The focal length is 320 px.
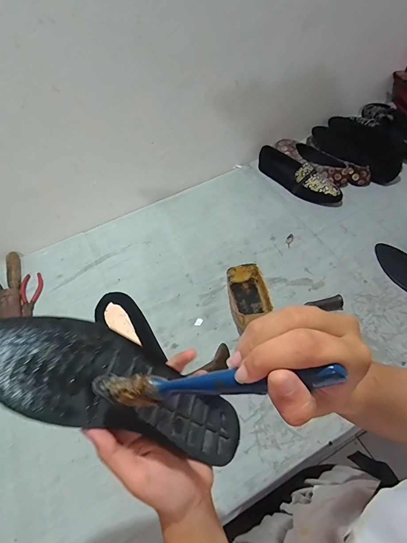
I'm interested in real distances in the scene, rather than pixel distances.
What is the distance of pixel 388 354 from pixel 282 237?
1.095ft

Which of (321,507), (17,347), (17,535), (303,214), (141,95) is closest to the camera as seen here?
(17,347)

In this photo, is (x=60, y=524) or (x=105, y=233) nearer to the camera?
(x=60, y=524)

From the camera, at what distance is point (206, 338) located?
0.642 meters

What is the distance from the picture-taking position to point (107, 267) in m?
0.762

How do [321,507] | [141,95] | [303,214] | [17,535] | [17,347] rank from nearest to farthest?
[17,347]
[321,507]
[17,535]
[141,95]
[303,214]

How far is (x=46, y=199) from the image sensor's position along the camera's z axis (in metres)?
0.723

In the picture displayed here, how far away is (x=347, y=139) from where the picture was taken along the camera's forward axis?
895mm

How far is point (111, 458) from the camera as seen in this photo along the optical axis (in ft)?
0.756

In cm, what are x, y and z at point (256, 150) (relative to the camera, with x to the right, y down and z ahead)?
(15.1, -34.4, 91.1)

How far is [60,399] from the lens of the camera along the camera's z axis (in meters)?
0.232

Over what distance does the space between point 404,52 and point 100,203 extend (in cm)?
95.2

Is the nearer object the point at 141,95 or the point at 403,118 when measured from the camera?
the point at 141,95

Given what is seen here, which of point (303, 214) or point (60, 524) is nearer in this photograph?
point (60, 524)

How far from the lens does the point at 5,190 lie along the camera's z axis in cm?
66.5

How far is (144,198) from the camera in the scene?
841 mm

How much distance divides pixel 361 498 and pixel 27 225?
78.0 cm

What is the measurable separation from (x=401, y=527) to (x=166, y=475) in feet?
0.593

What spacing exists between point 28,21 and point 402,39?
942 millimetres

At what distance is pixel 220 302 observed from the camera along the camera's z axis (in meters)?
0.686

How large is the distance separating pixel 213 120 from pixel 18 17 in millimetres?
426

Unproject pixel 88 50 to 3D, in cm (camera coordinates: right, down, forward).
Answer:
(-20.2, -38.8, 56.3)

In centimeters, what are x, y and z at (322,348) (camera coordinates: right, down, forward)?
(5.6, 3.6, 15.2)
